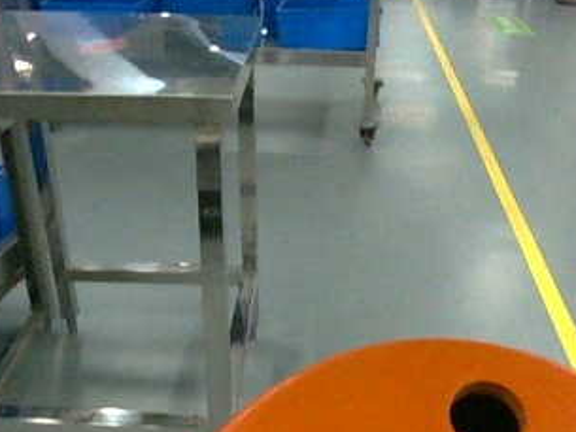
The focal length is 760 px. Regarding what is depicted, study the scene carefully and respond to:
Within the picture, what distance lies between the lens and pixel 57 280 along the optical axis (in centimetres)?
185.5

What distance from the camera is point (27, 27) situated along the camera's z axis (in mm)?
1503

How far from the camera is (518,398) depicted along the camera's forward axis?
0.082m

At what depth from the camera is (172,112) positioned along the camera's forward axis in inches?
41.95

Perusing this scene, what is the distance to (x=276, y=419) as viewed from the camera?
82 millimetres

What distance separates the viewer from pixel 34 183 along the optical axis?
174.0 cm

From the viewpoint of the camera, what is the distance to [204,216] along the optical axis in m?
1.124
